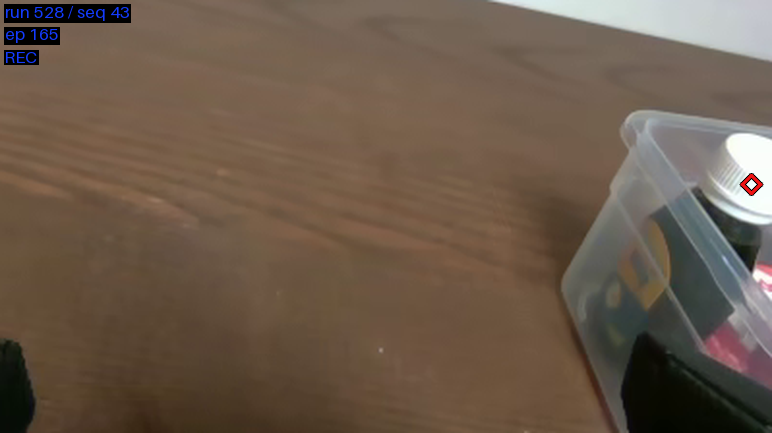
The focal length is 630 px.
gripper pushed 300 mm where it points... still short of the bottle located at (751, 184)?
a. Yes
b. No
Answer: b
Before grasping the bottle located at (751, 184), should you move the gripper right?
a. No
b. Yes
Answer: b
